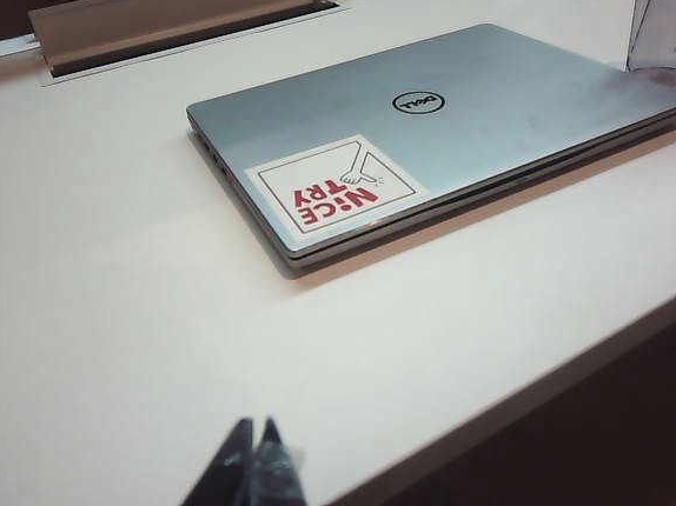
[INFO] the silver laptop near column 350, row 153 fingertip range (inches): 11.5
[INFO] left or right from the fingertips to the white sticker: right
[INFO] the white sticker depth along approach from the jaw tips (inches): 9.6
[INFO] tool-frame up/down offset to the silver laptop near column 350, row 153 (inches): 2.2 down
